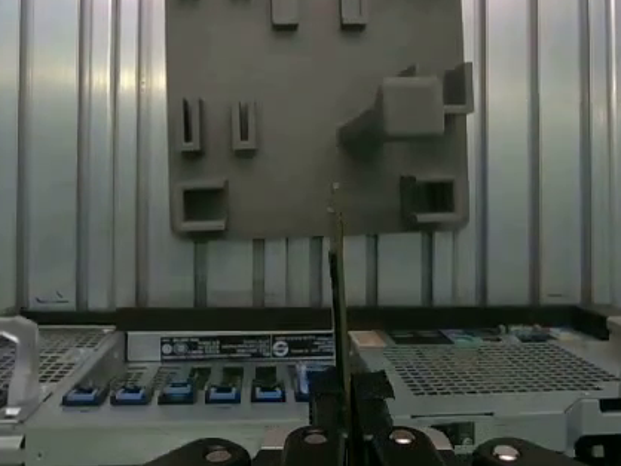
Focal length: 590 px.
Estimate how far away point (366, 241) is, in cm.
41.3
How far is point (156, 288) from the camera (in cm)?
40.2
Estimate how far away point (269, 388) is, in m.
0.28
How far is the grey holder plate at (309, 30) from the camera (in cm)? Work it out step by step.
Physical size ~ 20.1 cm
Edges: (167, 82), (470, 78)
Size in pixels = sqrt((470 - 167)**2 + (82 - 78)**2) = 303 px
Depth = focal length * physical size / size in pixels = 590 * 20.1 / 303 = 39.1 cm
